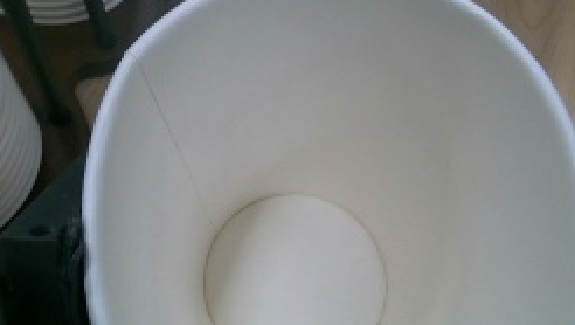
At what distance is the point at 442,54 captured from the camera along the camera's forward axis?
83mm

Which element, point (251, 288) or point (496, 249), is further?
point (251, 288)

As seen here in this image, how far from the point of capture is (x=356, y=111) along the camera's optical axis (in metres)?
0.100

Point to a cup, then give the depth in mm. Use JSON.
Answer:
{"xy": [335, 225], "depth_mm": 133}

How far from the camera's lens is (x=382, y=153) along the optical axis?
0.343 feet

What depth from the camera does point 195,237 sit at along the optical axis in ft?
0.379

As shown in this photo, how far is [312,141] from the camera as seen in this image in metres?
0.111

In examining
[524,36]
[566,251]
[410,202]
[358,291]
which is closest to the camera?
[566,251]

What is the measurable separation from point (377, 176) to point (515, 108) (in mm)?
38

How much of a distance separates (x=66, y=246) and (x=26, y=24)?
0.334 feet

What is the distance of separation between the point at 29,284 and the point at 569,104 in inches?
9.93

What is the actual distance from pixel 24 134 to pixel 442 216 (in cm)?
13.2

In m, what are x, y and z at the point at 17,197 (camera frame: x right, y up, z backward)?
(-0.090, -0.012, -0.165)

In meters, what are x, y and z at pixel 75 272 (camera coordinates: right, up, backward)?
(-0.027, -0.014, -0.063)

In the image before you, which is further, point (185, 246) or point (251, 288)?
point (251, 288)

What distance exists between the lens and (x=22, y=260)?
0.062 metres

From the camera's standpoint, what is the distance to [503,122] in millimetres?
80

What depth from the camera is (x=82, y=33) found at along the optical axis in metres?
0.202
